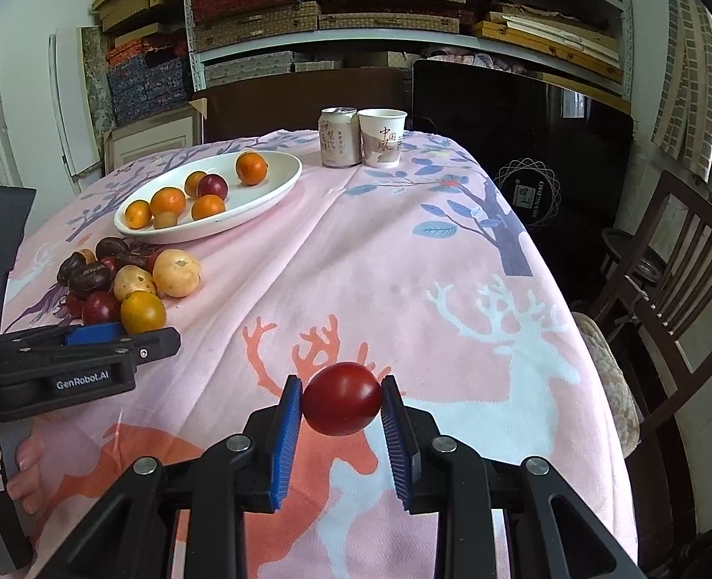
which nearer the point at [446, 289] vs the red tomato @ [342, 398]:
The red tomato @ [342, 398].
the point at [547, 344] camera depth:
17.9 cm.
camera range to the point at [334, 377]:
11.0 cm.
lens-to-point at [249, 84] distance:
104.4 cm.
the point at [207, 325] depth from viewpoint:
21.0 cm.
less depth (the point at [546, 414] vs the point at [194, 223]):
The point at [546, 414].
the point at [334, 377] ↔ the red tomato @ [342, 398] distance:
0.9 cm.
